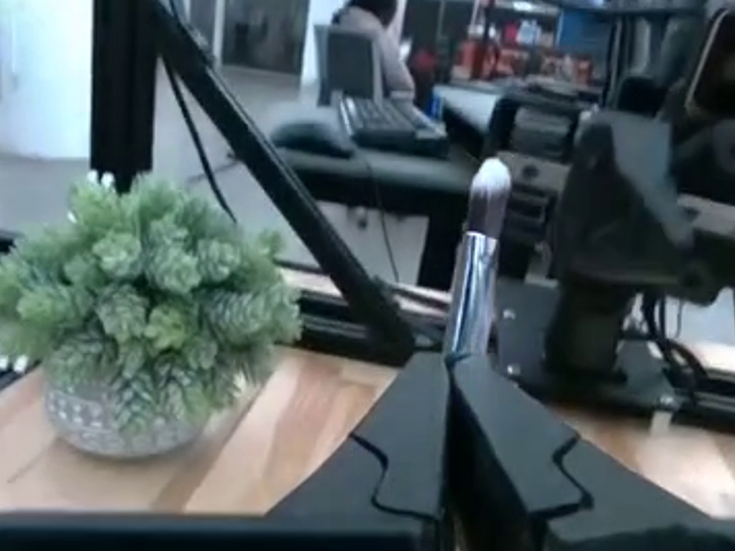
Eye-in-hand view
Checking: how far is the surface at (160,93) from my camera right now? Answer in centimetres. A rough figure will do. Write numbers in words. fifty centimetres
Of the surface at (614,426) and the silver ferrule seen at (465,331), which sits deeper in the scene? the surface at (614,426)
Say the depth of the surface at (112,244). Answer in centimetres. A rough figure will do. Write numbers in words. thirty-one centimetres
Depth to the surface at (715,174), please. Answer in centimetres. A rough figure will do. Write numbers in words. twenty-five centimetres
